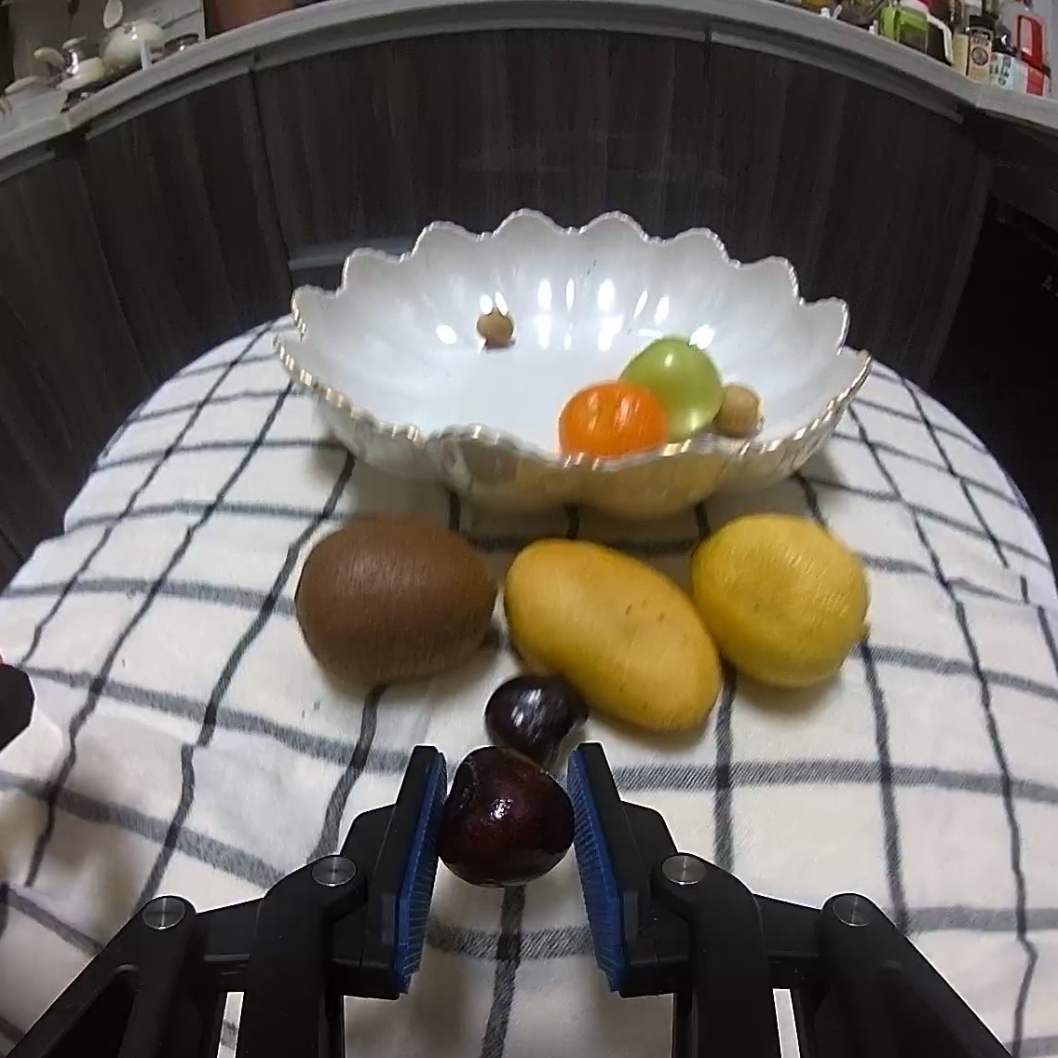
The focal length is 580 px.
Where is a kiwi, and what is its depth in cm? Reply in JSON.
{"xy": [395, 597], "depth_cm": 16.3}
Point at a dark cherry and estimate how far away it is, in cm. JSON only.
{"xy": [506, 829], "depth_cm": 10.1}
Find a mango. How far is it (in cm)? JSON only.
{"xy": [609, 644], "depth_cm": 16.5}
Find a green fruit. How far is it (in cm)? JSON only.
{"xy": [672, 385], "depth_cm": 22.9}
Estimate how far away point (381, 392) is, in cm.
28.3
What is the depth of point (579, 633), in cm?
16.8
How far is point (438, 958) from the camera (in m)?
0.134
